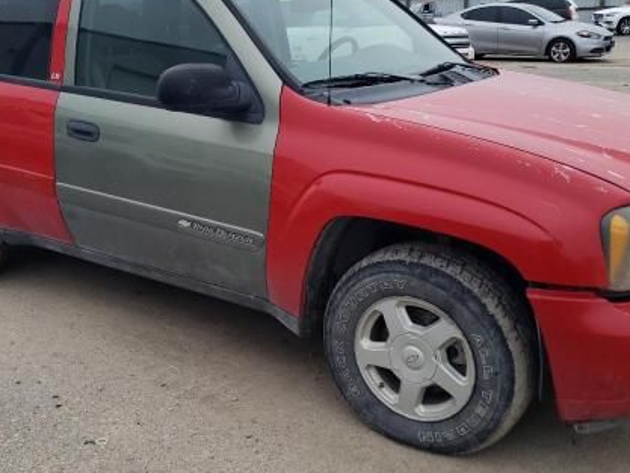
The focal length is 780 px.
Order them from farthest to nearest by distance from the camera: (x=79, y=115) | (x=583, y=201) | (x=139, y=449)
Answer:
(x=79, y=115), (x=139, y=449), (x=583, y=201)

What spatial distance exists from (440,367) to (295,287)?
0.64 m

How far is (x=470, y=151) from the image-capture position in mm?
2545

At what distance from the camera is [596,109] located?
124 inches

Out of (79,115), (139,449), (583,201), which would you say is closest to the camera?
(583,201)

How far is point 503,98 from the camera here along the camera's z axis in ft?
10.4

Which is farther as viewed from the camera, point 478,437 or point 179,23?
point 179,23

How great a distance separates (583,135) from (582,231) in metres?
0.52

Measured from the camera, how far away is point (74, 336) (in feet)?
12.4

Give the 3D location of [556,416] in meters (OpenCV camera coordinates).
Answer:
(0.95, 0.71, 3.13)

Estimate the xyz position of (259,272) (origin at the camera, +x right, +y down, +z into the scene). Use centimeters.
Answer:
(-22, 14, 311)

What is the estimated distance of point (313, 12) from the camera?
11.5 feet

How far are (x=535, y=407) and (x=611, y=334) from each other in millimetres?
883

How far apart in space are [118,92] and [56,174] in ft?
1.79

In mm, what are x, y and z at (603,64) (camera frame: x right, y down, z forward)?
(6412, -3832, 17330)

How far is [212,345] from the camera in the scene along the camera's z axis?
12.1ft

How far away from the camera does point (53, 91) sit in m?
3.58

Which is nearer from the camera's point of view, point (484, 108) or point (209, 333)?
point (484, 108)

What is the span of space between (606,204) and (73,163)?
2321 mm

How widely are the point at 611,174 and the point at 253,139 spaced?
4.25ft

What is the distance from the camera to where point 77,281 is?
177 inches

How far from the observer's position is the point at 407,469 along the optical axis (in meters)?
2.75

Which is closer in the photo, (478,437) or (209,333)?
(478,437)
